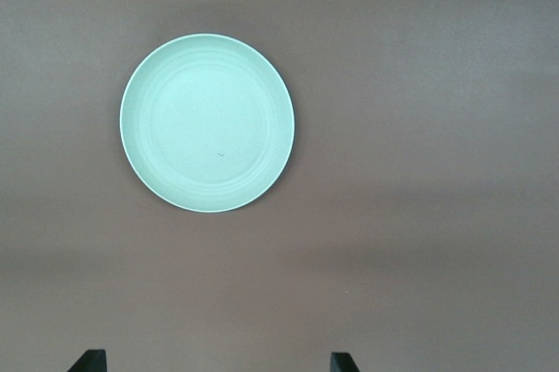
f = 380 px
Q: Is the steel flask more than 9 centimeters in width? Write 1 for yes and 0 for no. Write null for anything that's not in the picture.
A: null
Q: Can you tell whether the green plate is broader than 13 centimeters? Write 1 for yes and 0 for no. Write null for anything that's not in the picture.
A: 1
